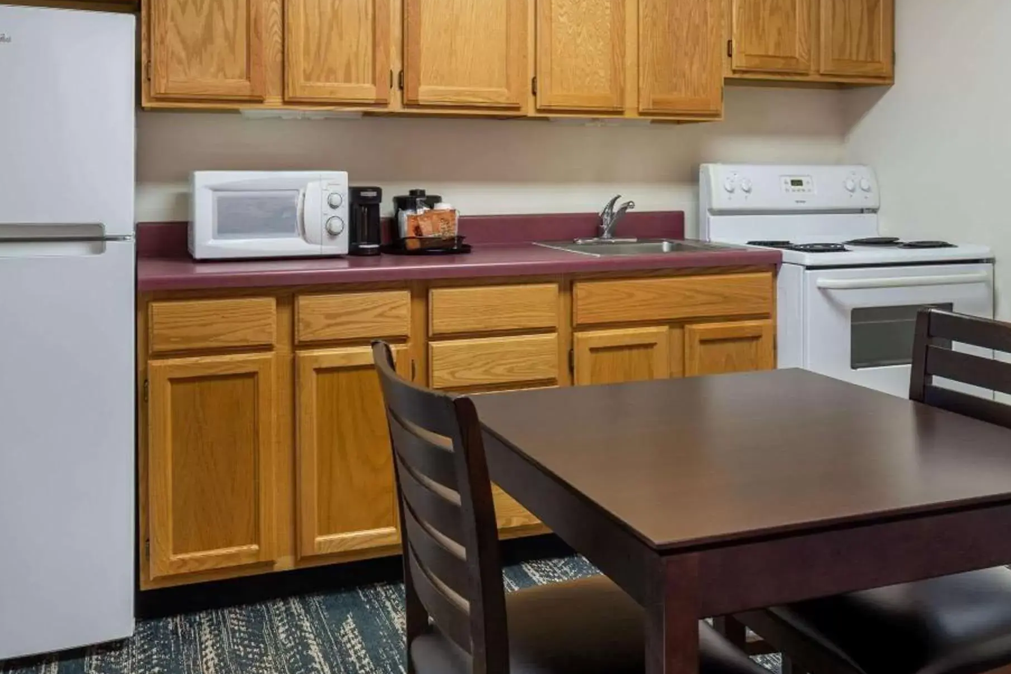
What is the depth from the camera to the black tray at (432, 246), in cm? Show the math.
Edges: (382, 247), (469, 244)
Real size across the line of sight ≈ 28.5 cm
Size in pixels = √((469 - 382)² + (247 - 244)²) = 87 px
Focal length ≈ 990 px
Distance = focal length · real size / size in pixels = 990 · 28.5 / 87 = 324.3 cm
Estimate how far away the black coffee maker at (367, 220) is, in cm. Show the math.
Edges: (365, 185), (364, 255)
Real size across the line of sight ≈ 22.1 cm
Size in pixels = √((365 - 364)² + (255 - 185)²) = 70 px
Distance = focal length · real size / size in pixels = 990 · 22.1 / 70 = 312.6 cm
